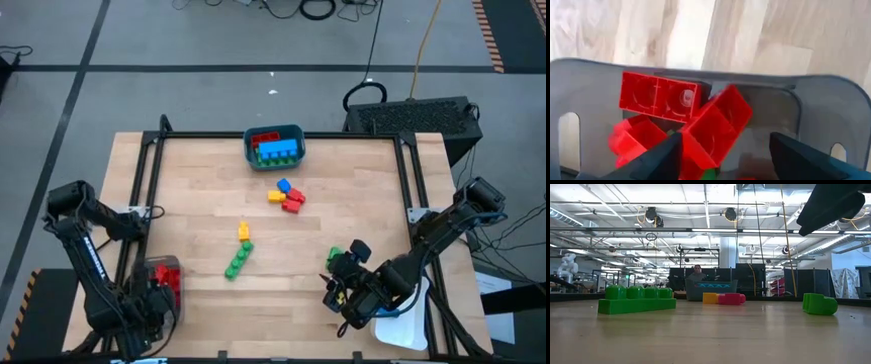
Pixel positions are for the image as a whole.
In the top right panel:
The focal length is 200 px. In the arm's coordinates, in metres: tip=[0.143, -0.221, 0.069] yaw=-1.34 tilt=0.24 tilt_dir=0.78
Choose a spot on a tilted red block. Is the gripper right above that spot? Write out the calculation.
Tilted red block: at (714, 130)
Where the gripper would land: (725, 130)
Error right in the image ≈ -0.008 m
Error up in the image ≈ 0.001 m
Image right, in the arm's axes = (cos(yaw), sin(yaw)) = (cos(-1.34), sin(-1.34)) = (0.229, -0.973)
Image up, in the arm's axes = (-sin(yaw), cos(yaw)) = (0.973, 0.229)
Move = error right × image right + error up × image up = -0.008 × (0.229, -0.973) + 0.001 × (0.973, 0.229) = (-0.001, 0.008) m
Target = tip + move = (0.143, -0.221) + (-0.001, 0.008) = (0.142, -0.213) m
Distance to move = √((-0.001)² + 0.008²) = 0.008 m
Lined up (within 0.02 m)? 0.008 < 0.02, so yes
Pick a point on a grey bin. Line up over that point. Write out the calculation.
Grey bin: at (585, 76)
Where the gripper would land: (725, 130)
Error right in the image ≈ -0.116 m
Error up in the image ≈ 0.039 m
Image right, in the arm's axes = (cos(yaw), sin(yaw)) = (cos(-1.34), sin(-1.34)) = (0.229, -0.973)
Image up, in the arm's axes = (-sin(yaw), cos(yaw)) = (0.973, 0.229)
Move = error right × image right + error up × image up = -0.116 × (0.229, -0.973) + 0.039 × (0.973, 0.229) = (0.011, 0.122) m
Target = tip + move = (0.143, -0.221) + (0.011, 0.122) = (0.154, -0.099) m
Distance to move = √(0.011² + 0.122²) = 0.122 m
Lined up to begin with (within 0.02 m)? 0.122 ≥ 0.02, so no
